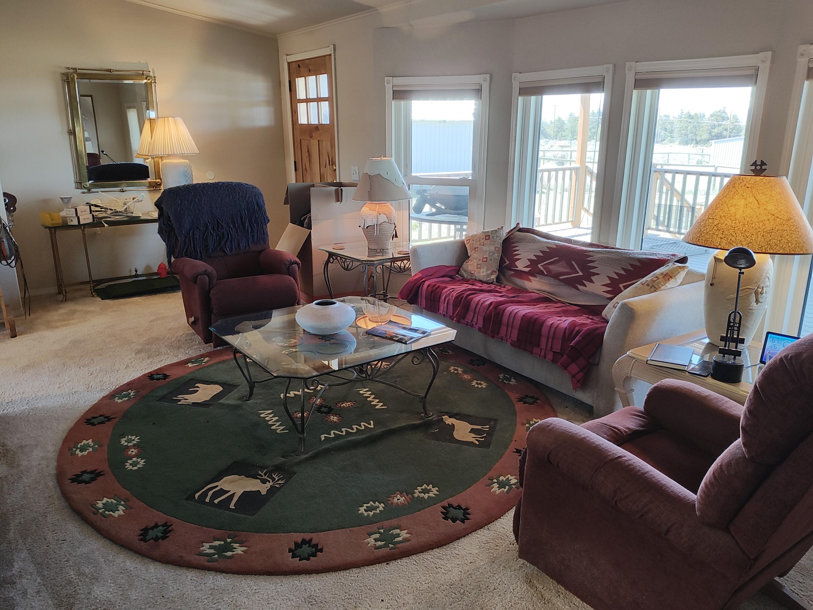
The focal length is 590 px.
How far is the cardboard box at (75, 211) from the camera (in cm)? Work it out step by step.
Endpoints: (60, 213), (90, 209)
True size ≈ 26.5 cm
Apparent size = √((90 − 60)² + (213 − 209)²) = 30 px
Depth = focal length × true size / apparent size = 590 × 26.5 / 30 = 521.2 cm
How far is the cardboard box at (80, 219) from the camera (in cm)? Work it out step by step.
Endpoints: (67, 221), (93, 217)
True size ≈ 22.5 cm
Apparent size = √((93 − 67)² + (221 − 217)²) = 26 px
Depth = focal length × true size / apparent size = 590 × 22.5 / 26 = 510.6 cm
